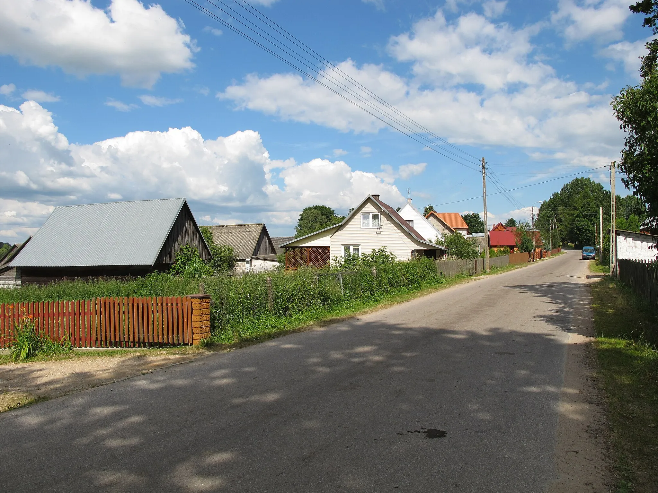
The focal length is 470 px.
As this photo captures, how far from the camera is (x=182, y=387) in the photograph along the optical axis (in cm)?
679

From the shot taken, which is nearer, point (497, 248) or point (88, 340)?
point (88, 340)

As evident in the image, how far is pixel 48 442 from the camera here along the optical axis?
15.7 feet

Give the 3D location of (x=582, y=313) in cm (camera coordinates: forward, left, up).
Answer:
(1409, -764, -201)

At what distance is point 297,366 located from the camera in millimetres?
7844

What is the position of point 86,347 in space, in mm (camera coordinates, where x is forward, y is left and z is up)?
(11148, 5771, -2416)

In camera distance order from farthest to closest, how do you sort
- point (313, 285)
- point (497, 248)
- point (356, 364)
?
point (497, 248)
point (313, 285)
point (356, 364)

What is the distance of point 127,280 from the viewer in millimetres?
21203

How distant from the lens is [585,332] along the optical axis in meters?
10.7

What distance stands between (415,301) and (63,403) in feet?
44.8

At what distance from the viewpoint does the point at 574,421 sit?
5.16 metres

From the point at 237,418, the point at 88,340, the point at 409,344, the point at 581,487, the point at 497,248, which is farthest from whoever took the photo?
the point at 497,248

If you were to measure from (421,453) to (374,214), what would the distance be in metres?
32.8

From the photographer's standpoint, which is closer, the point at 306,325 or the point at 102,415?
the point at 102,415

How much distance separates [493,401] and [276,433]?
2760 mm

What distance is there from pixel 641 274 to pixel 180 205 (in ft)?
69.9

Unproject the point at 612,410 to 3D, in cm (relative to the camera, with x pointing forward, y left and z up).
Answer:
(550, -333, -193)

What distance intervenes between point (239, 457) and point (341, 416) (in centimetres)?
141

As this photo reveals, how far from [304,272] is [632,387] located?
9.93 m

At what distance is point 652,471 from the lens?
157 inches

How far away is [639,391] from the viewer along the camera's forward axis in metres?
6.15

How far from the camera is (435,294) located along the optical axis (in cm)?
2102

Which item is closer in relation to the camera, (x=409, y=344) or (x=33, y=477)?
(x=33, y=477)
